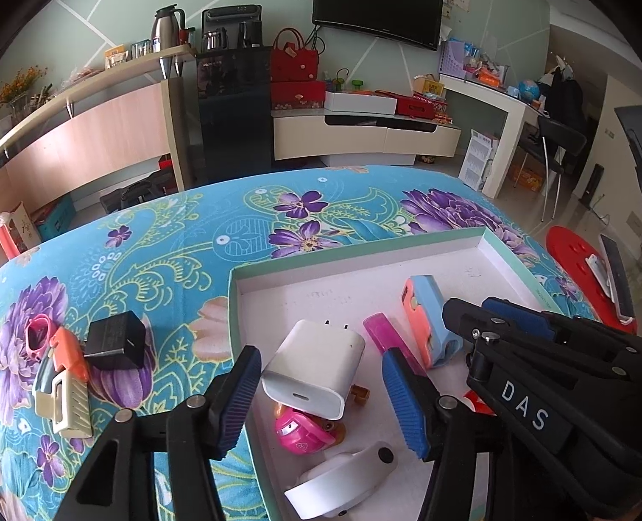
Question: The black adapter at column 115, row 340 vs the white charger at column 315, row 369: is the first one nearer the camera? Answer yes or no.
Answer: no

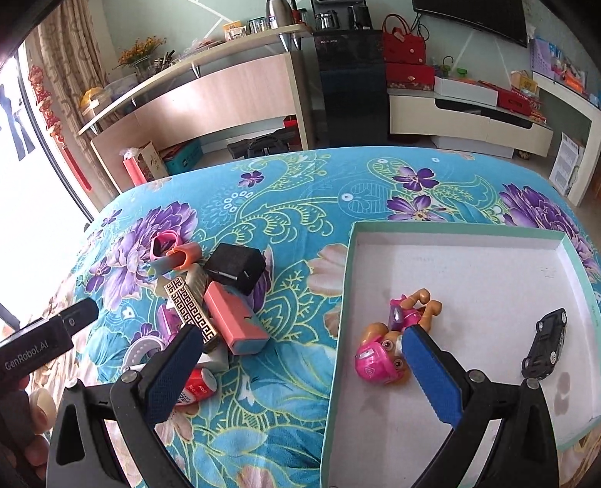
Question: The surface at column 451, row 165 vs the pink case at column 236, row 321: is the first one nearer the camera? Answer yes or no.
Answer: no

